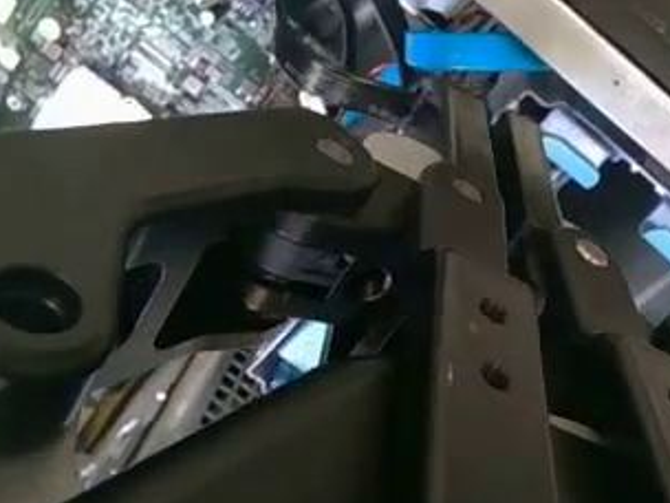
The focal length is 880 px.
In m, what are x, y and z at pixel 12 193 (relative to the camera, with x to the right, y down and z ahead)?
(-0.029, -0.006, 0.085)

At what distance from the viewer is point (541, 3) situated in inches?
6.00

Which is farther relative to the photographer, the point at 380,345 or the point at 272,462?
the point at 380,345

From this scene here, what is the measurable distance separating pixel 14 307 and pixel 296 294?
0.043 m

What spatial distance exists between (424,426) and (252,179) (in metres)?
0.037

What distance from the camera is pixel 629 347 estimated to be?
0.101m

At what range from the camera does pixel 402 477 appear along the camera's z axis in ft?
0.258

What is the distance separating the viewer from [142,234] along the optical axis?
0.092 metres

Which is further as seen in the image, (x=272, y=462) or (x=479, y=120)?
(x=479, y=120)

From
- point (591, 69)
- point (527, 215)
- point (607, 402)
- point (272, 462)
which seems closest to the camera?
point (272, 462)

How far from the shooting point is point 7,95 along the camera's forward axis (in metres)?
0.377

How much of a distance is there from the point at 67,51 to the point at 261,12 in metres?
0.085

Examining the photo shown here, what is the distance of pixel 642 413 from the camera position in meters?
0.091

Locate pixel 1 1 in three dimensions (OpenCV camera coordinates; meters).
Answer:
(-0.131, -0.099, 0.354)

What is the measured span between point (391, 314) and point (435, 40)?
82 millimetres

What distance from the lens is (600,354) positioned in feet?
0.340

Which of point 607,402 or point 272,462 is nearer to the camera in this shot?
point 272,462

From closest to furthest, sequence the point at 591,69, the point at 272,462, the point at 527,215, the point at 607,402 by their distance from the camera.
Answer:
the point at 272,462
the point at 607,402
the point at 527,215
the point at 591,69

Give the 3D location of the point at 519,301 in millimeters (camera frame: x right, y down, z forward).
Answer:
(21, 6, 99)

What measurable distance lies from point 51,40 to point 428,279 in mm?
296

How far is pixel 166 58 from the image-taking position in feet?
1.145

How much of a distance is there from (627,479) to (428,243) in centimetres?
3.5

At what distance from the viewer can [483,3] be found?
155 millimetres
